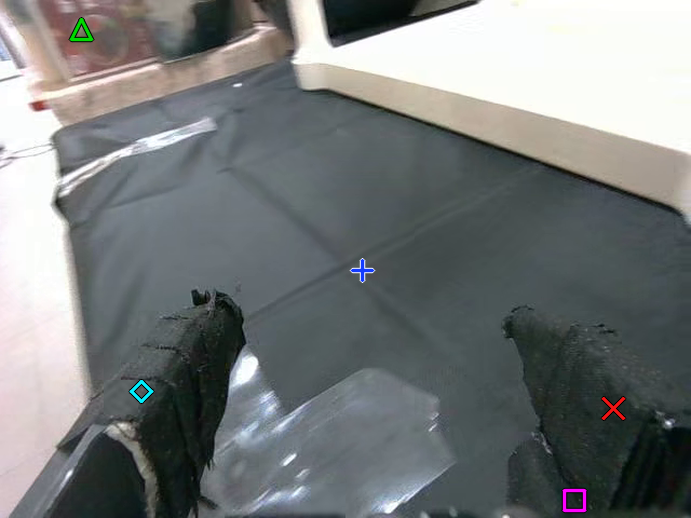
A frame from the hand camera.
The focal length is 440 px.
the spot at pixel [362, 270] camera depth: 246 mm.
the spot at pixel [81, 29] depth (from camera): 827 mm.
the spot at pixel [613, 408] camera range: 66 mm.
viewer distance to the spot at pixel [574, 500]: 75 mm.
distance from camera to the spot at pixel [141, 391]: 65 mm.
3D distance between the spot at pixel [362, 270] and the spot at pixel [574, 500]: 177 mm.
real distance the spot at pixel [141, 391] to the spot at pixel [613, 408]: 70 mm.
